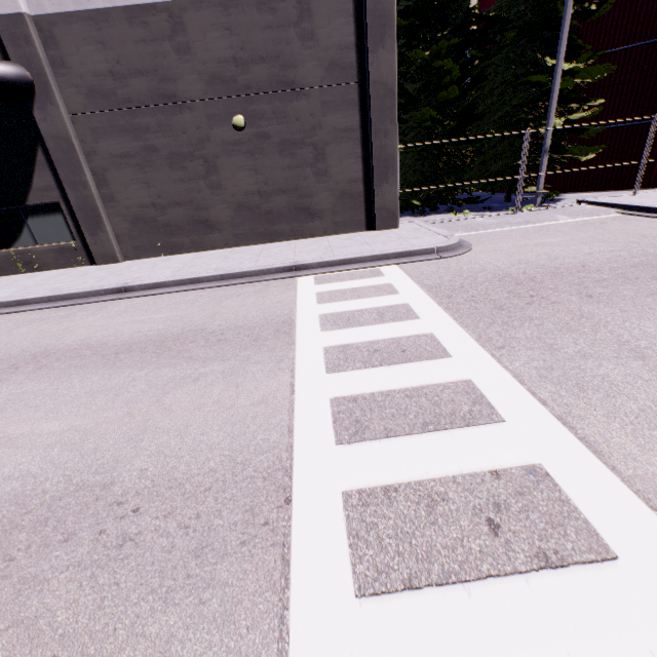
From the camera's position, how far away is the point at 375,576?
7.80 ft

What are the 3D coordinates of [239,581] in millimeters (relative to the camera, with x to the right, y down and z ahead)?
(-660, 1881, 2441)

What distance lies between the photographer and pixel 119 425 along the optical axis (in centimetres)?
424

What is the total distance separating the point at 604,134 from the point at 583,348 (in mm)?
18416

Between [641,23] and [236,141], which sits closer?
[236,141]

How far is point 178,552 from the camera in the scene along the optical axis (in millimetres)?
2682

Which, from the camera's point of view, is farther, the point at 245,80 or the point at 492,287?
the point at 245,80

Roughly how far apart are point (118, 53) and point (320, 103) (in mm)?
6489

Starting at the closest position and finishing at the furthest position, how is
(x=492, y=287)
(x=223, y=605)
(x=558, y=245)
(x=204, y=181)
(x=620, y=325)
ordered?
(x=223, y=605), (x=620, y=325), (x=492, y=287), (x=558, y=245), (x=204, y=181)

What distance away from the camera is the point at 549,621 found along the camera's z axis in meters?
2.05

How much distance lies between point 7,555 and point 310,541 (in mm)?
2619

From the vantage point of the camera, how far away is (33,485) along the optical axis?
3496 mm

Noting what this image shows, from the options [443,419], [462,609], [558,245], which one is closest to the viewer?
[462,609]

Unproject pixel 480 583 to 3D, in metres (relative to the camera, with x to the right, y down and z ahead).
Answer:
(1.05, 1.76, 2.27)

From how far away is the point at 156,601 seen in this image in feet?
7.82

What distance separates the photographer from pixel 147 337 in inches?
264

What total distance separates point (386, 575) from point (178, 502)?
199 cm

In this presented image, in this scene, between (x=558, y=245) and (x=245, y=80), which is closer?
(x=558, y=245)

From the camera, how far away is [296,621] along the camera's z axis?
2.19 meters

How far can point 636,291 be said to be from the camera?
6.20m

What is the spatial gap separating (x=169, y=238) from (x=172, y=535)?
485 inches

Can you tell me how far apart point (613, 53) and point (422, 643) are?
23.4 meters

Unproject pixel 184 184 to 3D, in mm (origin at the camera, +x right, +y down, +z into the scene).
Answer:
(-5296, -5296, 12062)
